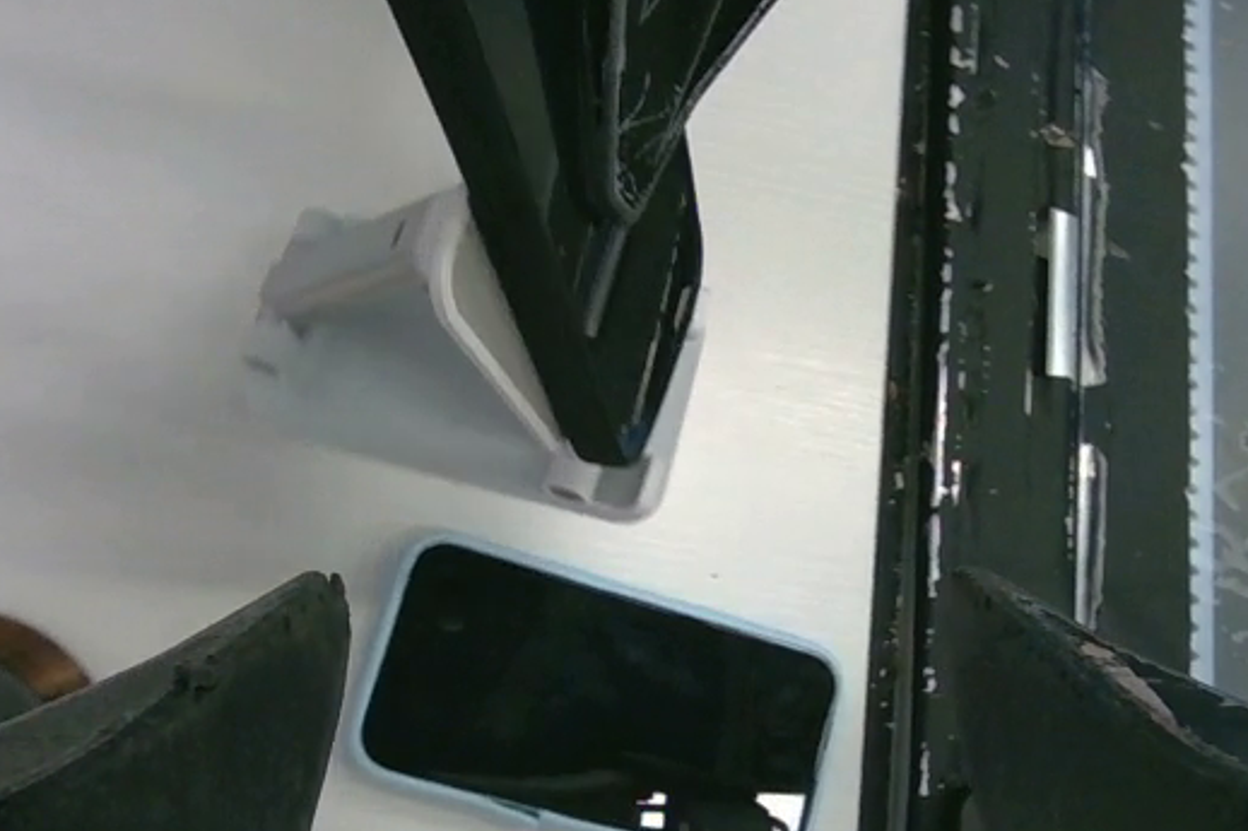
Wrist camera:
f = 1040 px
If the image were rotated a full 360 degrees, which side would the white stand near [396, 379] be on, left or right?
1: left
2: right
1
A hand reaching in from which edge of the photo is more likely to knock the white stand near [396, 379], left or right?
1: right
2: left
2
